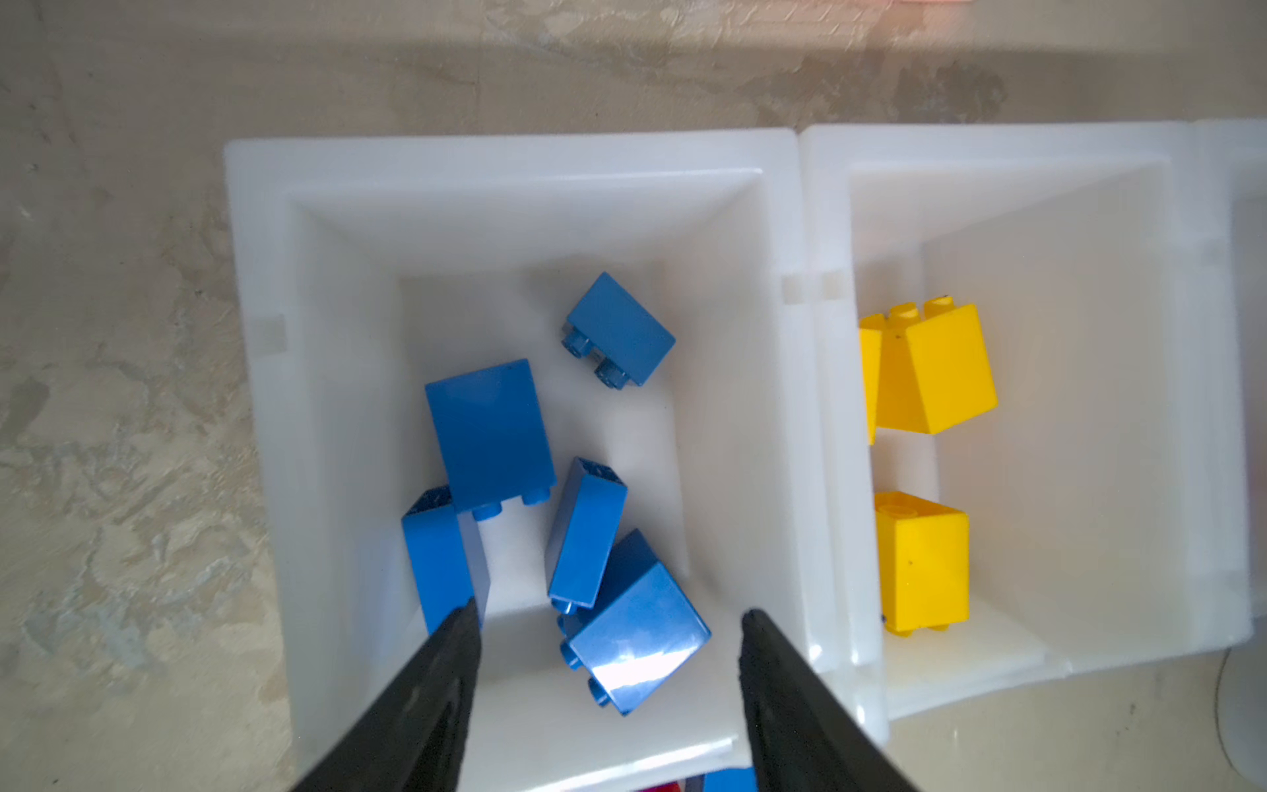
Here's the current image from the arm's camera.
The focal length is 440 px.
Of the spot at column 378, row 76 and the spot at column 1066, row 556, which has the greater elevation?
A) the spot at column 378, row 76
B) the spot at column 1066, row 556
B) the spot at column 1066, row 556
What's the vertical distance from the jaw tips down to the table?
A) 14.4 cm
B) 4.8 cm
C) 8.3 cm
C) 8.3 cm
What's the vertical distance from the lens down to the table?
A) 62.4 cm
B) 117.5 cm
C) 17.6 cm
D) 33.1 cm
C) 17.6 cm
